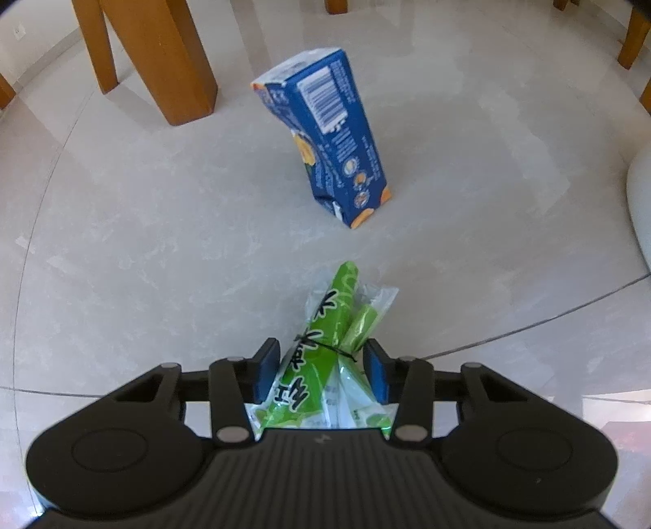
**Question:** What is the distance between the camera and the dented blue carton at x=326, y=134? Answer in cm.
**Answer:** That's 14.2 cm.

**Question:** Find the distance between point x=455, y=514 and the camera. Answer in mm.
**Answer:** Roughly 36 mm from the viewpoint.

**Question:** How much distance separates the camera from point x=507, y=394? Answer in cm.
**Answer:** Somewhere near 7.5 cm.

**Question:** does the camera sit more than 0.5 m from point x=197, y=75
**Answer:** no

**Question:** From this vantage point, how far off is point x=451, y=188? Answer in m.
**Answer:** 0.201 m, roughly.

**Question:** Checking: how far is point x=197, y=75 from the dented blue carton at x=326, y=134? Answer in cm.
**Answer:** Straight line: 18.6 cm.

